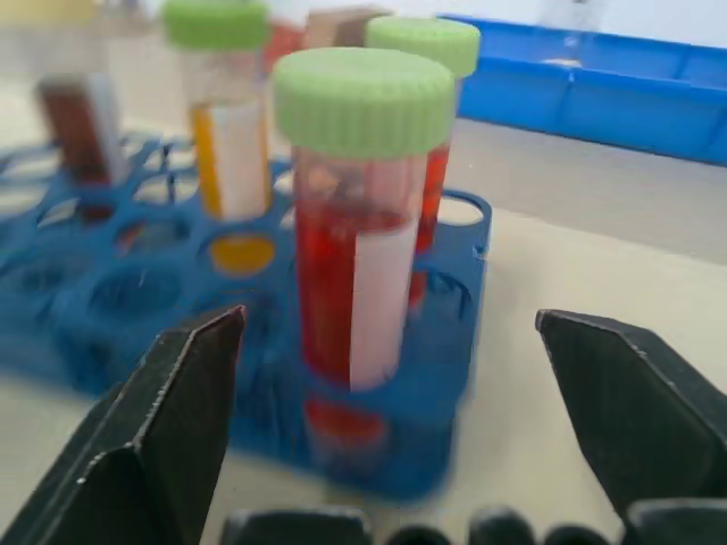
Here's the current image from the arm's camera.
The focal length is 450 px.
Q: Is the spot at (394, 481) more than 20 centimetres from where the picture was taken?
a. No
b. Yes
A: a
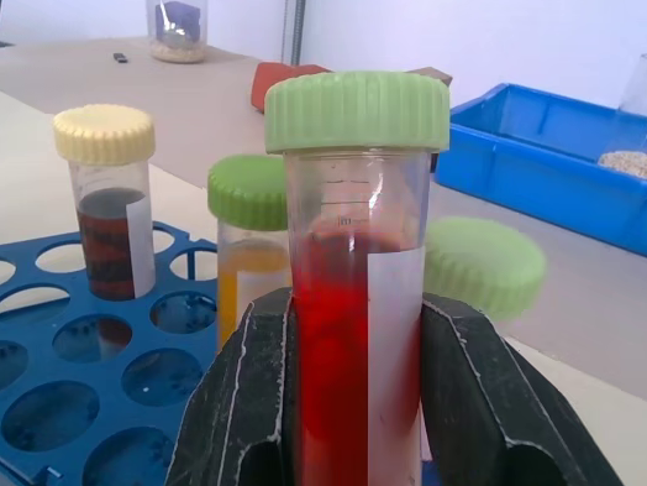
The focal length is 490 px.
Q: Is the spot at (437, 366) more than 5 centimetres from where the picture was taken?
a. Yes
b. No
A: a
